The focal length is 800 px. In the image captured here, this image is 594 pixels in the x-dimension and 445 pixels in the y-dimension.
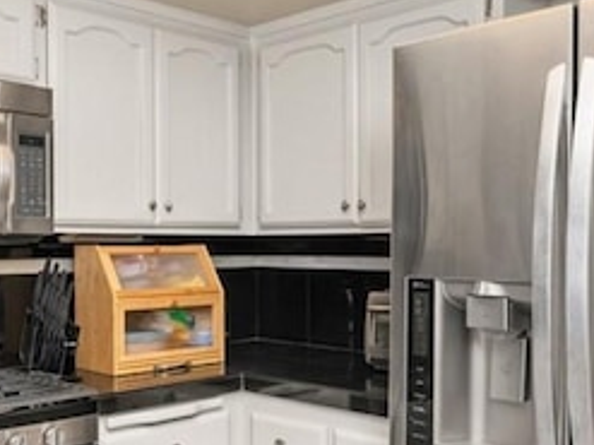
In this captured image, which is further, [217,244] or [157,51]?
[217,244]

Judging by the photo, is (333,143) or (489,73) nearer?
(489,73)

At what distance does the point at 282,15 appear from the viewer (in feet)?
9.37

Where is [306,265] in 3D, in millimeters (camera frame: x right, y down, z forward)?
(43, 174, 3154)

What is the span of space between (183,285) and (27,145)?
26.4 inches

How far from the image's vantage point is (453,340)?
1.67 m

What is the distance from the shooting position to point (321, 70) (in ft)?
9.07

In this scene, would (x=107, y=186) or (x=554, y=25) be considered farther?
(x=107, y=186)

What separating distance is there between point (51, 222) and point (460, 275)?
127cm

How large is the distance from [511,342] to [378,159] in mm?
1090

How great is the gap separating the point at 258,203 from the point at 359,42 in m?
0.70

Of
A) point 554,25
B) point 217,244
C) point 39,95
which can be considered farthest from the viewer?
point 217,244

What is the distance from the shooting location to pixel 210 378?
2389mm

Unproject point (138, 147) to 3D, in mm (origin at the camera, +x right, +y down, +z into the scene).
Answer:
(-515, -242, 2661)

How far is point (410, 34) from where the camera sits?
8.21 ft

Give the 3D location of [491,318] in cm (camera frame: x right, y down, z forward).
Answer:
(39, 19, 156)

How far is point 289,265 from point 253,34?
35.8 inches

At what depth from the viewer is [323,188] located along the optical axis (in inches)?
107

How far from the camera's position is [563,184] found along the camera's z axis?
145 centimetres

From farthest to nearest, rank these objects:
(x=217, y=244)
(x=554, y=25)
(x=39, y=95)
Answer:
1. (x=217, y=244)
2. (x=39, y=95)
3. (x=554, y=25)

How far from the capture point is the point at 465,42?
1.63 meters

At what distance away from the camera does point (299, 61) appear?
2.84m

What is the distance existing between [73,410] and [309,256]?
4.31 feet
